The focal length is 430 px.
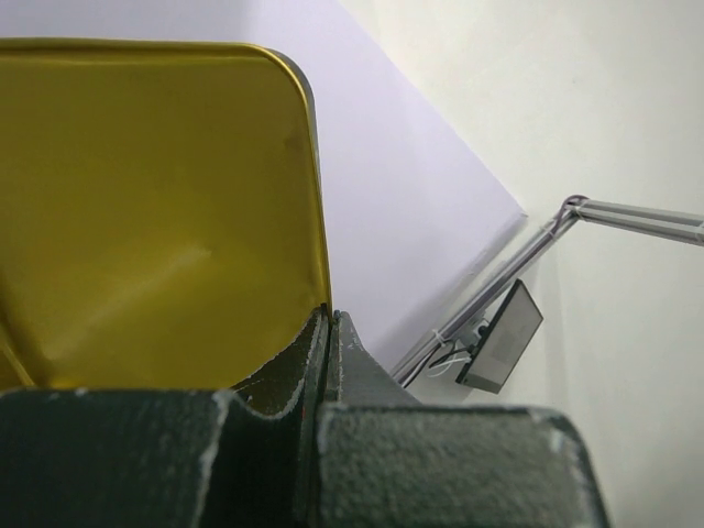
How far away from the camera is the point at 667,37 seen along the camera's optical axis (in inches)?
39.94

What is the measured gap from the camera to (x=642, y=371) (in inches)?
47.55

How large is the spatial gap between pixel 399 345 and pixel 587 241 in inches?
22.93

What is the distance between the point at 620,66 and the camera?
1.01 m

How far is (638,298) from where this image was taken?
1161 millimetres

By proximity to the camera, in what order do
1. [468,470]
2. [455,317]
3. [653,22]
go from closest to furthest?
[468,470] → [455,317] → [653,22]

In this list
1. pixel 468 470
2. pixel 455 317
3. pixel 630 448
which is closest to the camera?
pixel 468 470

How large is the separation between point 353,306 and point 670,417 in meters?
1.05

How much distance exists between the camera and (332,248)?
88.1 centimetres

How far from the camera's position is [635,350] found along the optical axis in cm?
119.2

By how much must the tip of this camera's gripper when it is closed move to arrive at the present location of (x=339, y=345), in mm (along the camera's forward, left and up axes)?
(-42, -3, -2)

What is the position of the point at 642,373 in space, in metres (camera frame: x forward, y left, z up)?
(1.210, -0.831, -0.303)

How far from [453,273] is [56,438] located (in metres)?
0.93

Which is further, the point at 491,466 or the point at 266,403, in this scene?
the point at 266,403

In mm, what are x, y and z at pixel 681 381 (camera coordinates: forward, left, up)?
(1230, -957, -331)

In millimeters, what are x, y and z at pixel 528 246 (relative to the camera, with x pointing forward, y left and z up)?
(937, -389, 43)

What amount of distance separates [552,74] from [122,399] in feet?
3.82

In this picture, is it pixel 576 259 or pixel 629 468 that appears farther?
pixel 629 468

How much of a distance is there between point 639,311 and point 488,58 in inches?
31.15

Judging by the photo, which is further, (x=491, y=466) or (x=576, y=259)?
(x=576, y=259)

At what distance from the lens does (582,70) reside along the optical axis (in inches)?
39.29

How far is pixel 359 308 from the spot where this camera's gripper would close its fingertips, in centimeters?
77.1

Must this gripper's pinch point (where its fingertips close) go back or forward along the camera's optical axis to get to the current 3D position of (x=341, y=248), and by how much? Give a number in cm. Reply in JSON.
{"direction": "forward", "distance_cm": 73.4}

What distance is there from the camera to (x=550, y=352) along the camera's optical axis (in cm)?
115.8

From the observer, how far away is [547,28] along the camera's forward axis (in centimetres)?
96.8

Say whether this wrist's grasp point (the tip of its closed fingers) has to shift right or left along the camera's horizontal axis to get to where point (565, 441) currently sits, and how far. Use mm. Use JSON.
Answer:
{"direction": "right", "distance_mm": 22}

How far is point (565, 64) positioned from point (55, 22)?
103.8 centimetres
